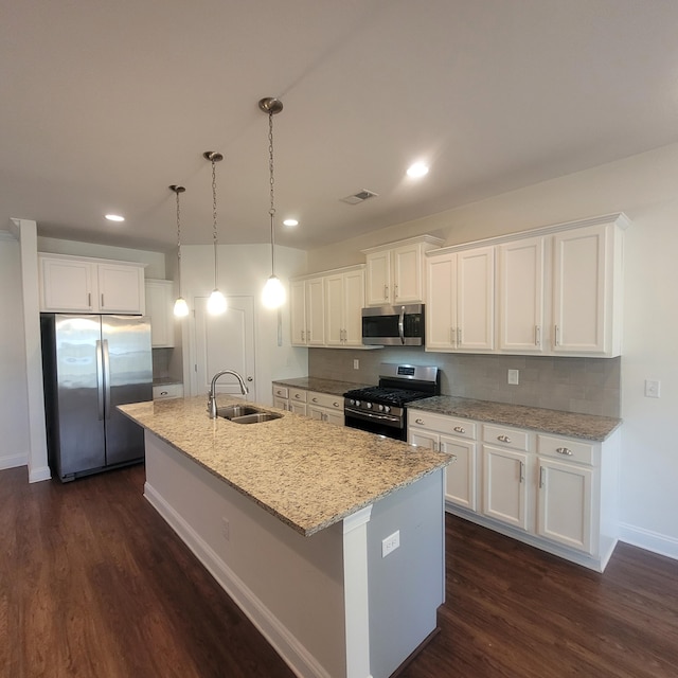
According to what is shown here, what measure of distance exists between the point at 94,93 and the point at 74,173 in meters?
1.09

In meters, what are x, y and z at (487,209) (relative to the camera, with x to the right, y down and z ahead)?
(1.33, -1.16, 3.27)

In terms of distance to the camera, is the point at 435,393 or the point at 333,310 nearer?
the point at 435,393

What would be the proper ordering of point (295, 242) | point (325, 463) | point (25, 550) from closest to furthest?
1. point (325, 463)
2. point (25, 550)
3. point (295, 242)

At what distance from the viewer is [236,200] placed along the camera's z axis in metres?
3.26

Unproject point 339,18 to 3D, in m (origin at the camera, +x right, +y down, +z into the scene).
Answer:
(0.00, -1.20, 1.37)

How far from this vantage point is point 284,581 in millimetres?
1757

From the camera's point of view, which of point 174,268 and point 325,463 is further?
point 174,268

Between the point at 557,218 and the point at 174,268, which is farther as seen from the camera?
the point at 174,268

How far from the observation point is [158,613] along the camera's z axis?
2.05 meters

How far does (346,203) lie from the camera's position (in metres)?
3.36

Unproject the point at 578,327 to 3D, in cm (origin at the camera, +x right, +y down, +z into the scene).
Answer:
(166, -8, 253)

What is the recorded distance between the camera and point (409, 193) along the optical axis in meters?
3.10

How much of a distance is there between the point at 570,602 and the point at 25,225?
213 inches

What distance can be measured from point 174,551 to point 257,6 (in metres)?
3.14

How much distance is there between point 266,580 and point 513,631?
1.30 metres

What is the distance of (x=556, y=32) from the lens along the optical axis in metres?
1.44

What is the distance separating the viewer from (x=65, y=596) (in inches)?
86.5

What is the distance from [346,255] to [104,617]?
398 centimetres

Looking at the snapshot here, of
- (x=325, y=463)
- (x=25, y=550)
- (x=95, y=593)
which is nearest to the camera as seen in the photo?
(x=325, y=463)

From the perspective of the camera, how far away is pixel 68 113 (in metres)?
1.92

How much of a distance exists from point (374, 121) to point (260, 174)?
3.37ft

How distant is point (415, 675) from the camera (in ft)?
5.45
